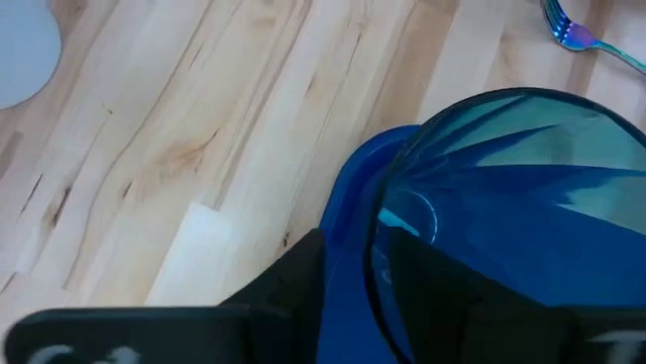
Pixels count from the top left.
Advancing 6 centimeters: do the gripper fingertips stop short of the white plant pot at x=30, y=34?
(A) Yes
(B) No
(A)
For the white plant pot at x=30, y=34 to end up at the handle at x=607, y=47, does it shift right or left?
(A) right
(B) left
(A)
